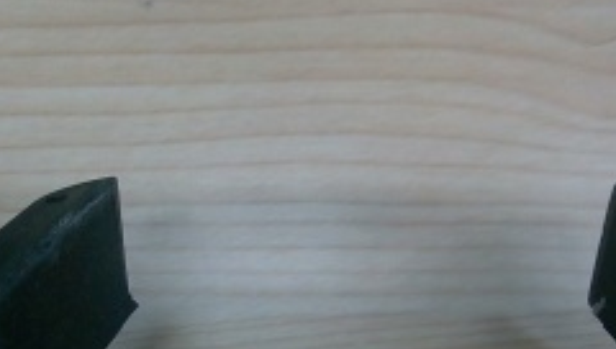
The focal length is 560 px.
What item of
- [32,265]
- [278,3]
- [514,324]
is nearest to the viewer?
[32,265]

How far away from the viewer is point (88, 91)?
0.463 ft

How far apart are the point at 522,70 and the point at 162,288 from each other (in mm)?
104

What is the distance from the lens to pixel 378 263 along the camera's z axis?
0.383 feet

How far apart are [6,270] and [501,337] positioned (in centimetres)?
8.8

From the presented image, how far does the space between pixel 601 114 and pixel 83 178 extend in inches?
4.94

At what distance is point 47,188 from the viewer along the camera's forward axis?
0.413 feet

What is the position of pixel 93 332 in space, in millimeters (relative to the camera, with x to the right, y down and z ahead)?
(-32, 24, 82)

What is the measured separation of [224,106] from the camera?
0.455 ft

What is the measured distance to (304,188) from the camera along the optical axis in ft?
0.414

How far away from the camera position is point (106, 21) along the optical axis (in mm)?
154

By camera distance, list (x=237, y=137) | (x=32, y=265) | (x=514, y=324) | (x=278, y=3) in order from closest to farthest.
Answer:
(x=32, y=265) < (x=514, y=324) < (x=237, y=137) < (x=278, y=3)

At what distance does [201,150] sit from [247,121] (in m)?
0.013

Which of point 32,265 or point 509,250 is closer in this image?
point 32,265

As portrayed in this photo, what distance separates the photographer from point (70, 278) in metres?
0.076

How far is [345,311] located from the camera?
0.111 m

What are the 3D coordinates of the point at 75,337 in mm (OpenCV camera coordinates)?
(-33, 23, 78)

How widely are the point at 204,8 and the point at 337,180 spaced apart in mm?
67

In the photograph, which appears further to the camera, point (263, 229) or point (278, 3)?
point (278, 3)

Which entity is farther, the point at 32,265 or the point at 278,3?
the point at 278,3

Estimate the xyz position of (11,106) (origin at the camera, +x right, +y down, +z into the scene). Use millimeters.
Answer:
(-74, -17, 138)

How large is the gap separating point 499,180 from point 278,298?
57 millimetres

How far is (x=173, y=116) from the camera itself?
0.449 ft
